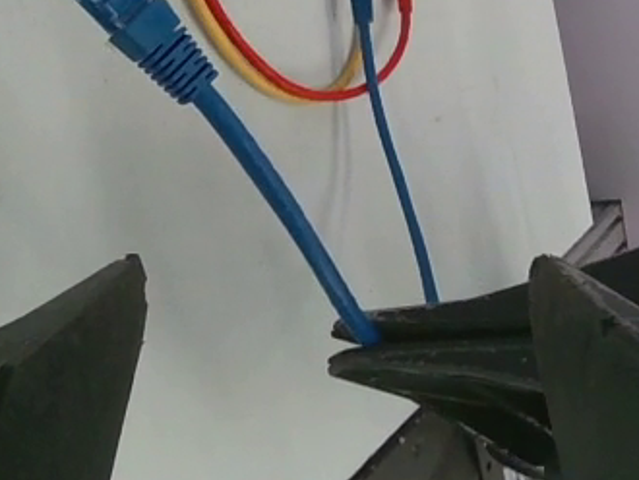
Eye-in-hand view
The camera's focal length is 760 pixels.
Okay, the point at 200,80 versus the point at 163,324: which one's closer to the camera? Reply in plain English. Answer: The nearer one is the point at 200,80.
How far away does the point at 167,366 sit from the point where this was shot in meters? Reply in plain English. Answer: Looks like 0.325 m.
Depth to the point at 105,80, please. (in meters) Reply in plain English. Answer: It's 0.305 m away.
Quick check: how far is the point at 233,33 from the point at 558,386 in meters? Reply in plain English. Answer: My estimate is 0.268 m.
Please tell me the depth of the point at 233,33 as seen from the camera. (in meters) Reply in plain English. Answer: 0.352 m, roughly.
Tell me the distance from the viewpoint to the point at 213,198. (in meters) Reply in plain English. Answer: 0.349 m from the camera.
